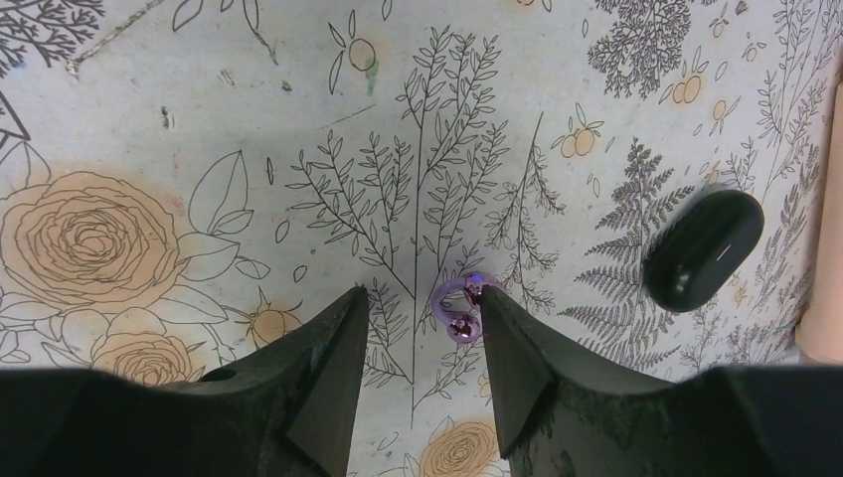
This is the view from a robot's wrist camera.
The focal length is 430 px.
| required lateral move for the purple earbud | right |
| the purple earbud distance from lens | 170 mm |
